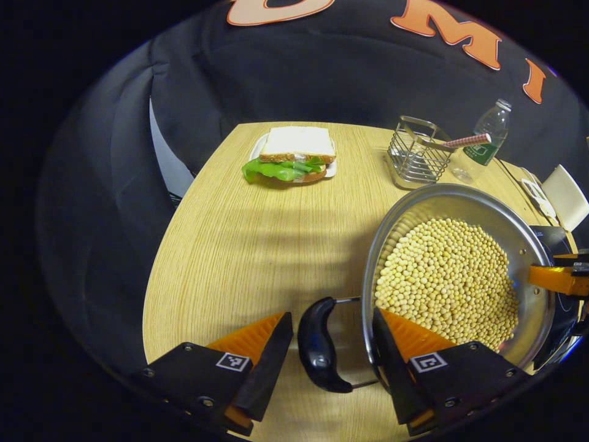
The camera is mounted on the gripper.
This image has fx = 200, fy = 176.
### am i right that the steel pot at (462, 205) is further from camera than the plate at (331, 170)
nope

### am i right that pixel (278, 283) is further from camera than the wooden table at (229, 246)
nope

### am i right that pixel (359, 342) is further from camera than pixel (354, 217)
nope

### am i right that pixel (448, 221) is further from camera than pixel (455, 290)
yep

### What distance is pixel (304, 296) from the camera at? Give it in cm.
19.3 centimeters, roughly.

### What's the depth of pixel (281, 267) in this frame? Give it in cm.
About 21.5 centimeters.

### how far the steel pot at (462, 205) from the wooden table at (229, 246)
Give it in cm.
It's about 29.3 centimeters.

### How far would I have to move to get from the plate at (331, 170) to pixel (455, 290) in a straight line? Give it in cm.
Best guess: 25.8 centimeters.

